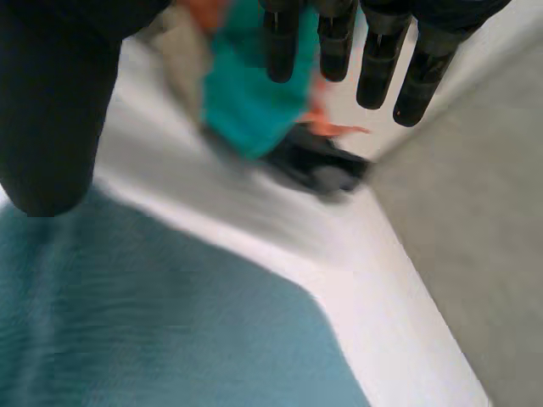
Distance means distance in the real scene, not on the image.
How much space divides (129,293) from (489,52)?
0.887 metres

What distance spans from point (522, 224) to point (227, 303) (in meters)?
0.606

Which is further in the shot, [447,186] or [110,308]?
[447,186]

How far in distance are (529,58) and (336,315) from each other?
0.747 meters

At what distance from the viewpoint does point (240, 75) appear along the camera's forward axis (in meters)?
0.437

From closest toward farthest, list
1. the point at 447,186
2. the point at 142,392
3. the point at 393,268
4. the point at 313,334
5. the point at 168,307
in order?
the point at 142,392 < the point at 168,307 < the point at 313,334 < the point at 393,268 < the point at 447,186

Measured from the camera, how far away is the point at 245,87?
1.439 feet

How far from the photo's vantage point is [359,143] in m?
0.868

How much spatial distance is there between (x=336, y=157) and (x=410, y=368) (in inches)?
12.40

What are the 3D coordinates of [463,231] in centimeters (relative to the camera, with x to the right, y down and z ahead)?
(40.0, 6.4, 68.0)

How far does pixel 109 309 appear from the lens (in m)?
0.200

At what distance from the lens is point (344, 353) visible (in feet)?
1.083

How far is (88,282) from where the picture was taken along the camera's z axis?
20.1 cm

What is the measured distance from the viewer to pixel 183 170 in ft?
1.108

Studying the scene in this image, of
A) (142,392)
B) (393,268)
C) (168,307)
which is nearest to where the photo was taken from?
(142,392)

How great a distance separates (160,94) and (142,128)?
8.4 cm

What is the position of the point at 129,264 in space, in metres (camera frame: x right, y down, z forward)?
(-0.095, 0.044, 0.227)

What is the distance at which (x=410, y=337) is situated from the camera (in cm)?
46.9

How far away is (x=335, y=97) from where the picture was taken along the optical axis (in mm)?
780

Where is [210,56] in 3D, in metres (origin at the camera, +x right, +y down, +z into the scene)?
(-0.075, -0.187, 0.431)

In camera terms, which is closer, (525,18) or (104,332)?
(104,332)

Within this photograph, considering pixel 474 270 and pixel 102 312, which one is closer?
pixel 102 312

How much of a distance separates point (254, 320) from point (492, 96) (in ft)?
2.548
